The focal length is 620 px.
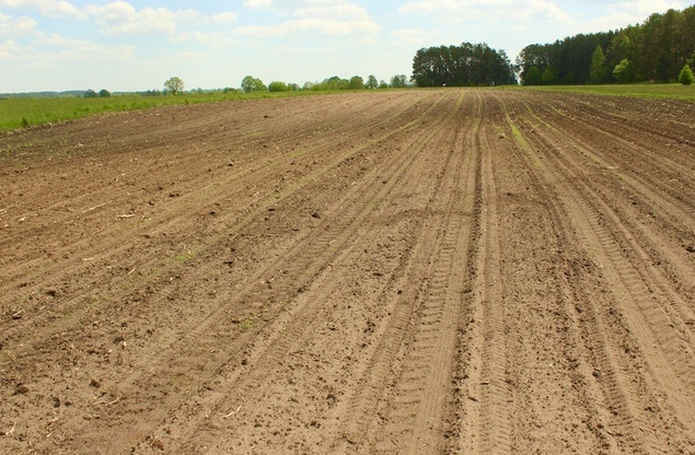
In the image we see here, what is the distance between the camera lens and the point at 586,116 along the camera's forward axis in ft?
89.6

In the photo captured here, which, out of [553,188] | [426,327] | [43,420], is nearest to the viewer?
[43,420]

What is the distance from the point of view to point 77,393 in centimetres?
471

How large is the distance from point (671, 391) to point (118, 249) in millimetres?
6492

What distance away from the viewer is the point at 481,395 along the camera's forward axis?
443cm

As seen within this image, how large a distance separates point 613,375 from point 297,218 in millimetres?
5832

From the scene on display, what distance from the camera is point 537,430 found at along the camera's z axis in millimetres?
4013

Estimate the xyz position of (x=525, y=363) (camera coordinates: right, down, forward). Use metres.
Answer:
(1.41, 1.07, 4.88)

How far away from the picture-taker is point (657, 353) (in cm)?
493

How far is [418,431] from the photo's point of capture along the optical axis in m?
4.05

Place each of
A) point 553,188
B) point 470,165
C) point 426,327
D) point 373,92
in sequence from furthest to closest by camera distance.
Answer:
point 373,92 → point 470,165 → point 553,188 → point 426,327

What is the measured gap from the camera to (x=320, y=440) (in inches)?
158

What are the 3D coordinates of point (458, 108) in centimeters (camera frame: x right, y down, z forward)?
(625, -671, 3476)

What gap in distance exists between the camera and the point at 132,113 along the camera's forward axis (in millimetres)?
32869

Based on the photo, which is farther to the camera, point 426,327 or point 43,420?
point 426,327

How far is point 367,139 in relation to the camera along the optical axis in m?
20.0

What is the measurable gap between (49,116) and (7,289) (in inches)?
957

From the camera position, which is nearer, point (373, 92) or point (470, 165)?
point (470, 165)

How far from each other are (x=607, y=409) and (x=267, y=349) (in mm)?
2666

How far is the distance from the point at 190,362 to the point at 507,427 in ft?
8.31

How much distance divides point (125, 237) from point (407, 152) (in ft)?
31.0

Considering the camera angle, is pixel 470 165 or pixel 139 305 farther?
pixel 470 165

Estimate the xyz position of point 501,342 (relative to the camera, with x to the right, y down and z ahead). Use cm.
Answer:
(131, 98, 524)
